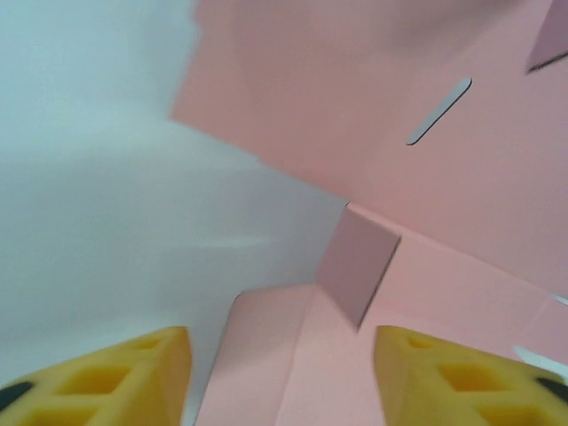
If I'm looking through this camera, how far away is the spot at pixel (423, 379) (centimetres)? 6.5
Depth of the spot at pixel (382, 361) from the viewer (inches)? 3.5
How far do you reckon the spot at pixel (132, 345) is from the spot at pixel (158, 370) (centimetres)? 1.2
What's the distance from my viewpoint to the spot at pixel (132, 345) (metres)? 0.079
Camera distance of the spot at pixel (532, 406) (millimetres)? 57
